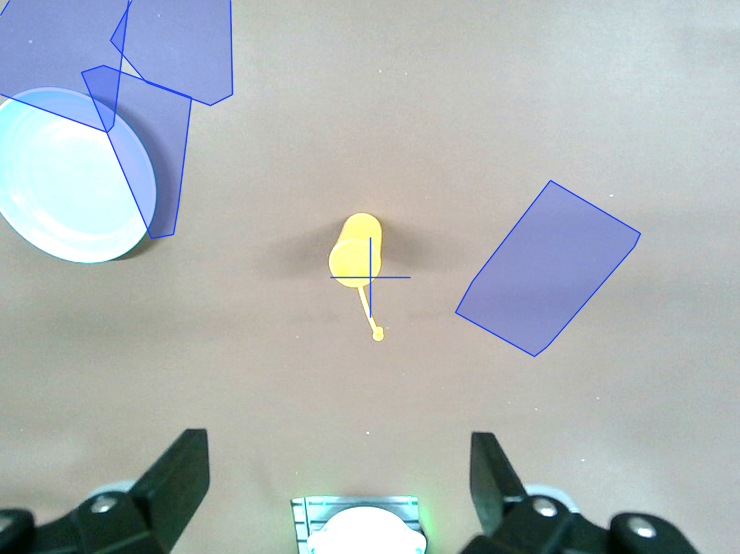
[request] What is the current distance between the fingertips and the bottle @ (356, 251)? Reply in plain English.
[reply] Measured from the fingertips, the bottle @ (356, 251) is 26 cm away.
